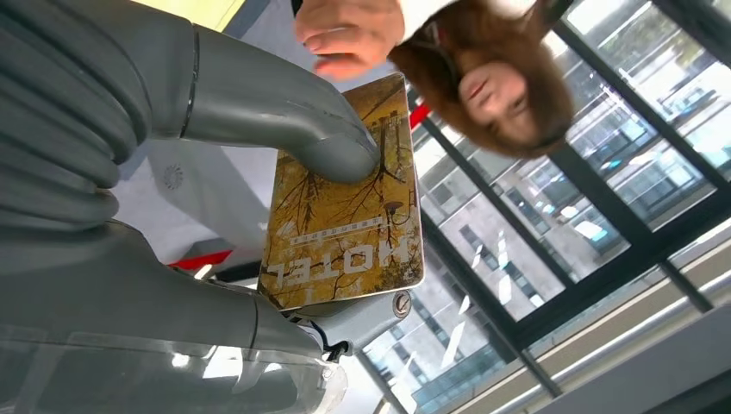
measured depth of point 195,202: 131.1 cm.
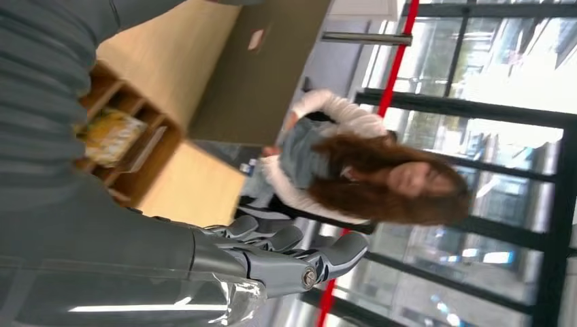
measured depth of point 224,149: 60.8 cm.
